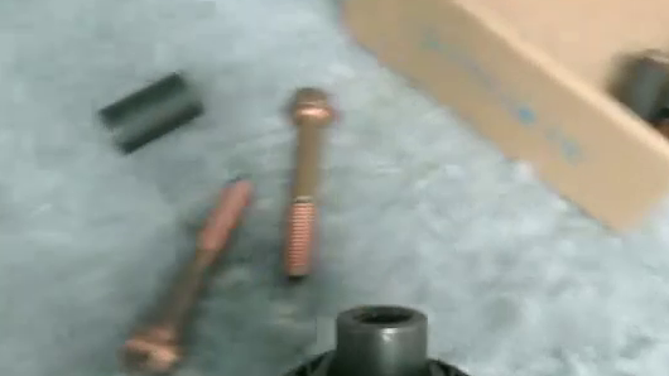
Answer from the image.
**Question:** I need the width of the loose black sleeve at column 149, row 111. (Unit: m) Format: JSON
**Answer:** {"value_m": 0.019}

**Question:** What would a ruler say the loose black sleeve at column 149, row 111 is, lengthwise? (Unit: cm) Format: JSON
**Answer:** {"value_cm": 3.4}

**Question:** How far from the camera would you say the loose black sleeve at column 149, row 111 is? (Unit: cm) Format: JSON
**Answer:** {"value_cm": 20.8}

